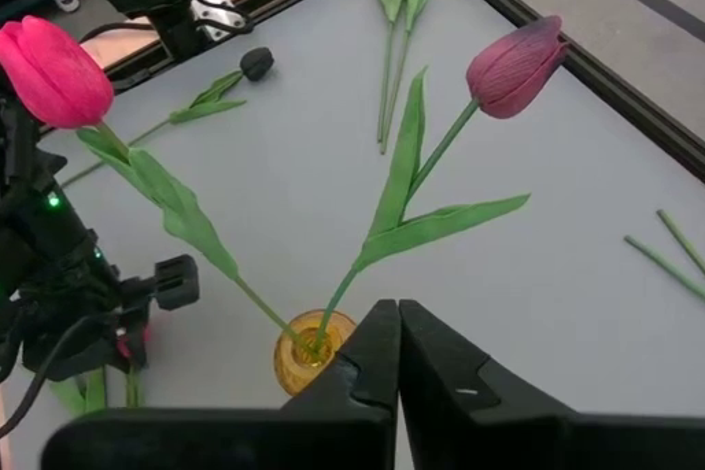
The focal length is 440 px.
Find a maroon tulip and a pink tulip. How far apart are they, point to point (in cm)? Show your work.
Maroon tulip: pixel (516, 66), depth ≈ 19.0 cm
Pink tulip: pixel (52, 73), depth ≈ 18.9 cm
Gap in the image plane ≈ 20.0 cm
Depth gap = 19.0 - 18.9 = 0.1 cm
Straight-line distance = √(gap in the image plane² + depth gap²) = √(20.0² + 0.1²) = 20.0 cm
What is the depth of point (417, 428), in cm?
8.5
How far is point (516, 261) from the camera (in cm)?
42.4
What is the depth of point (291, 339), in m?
0.329
